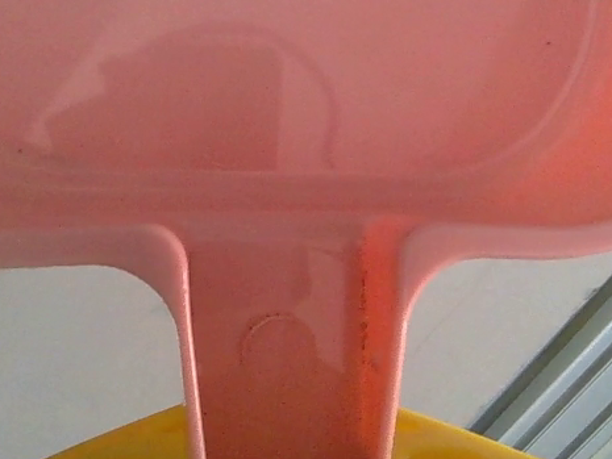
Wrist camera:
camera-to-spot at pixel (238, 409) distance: 6cm
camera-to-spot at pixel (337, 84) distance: 9cm
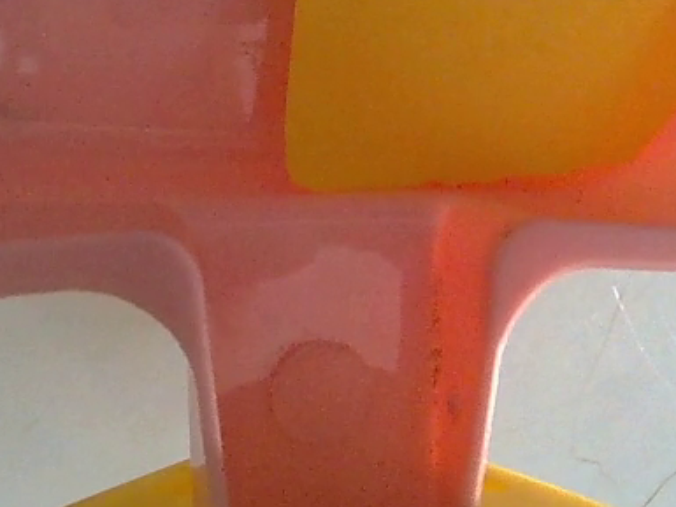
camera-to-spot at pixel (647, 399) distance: 16cm
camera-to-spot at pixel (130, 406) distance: 11cm
